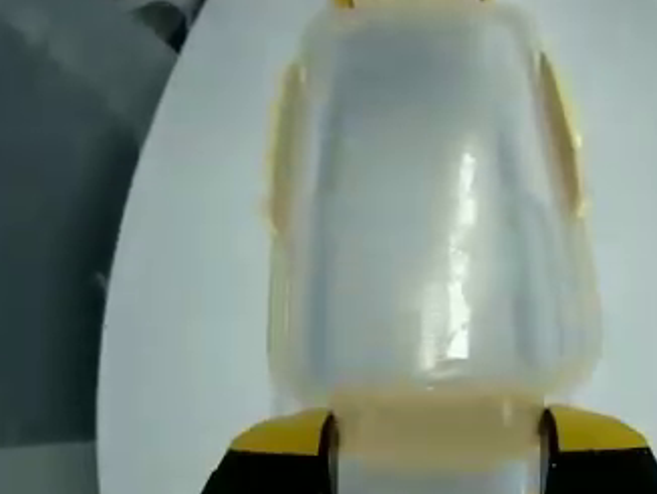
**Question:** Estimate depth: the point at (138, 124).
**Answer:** Around 30.5 centimeters

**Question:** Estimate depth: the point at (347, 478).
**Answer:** Around 18.5 centimeters

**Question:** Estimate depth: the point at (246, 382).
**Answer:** Around 22.1 centimeters

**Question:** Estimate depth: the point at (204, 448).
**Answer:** Around 21.4 centimeters

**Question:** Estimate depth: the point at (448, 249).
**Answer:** Around 19.2 centimeters

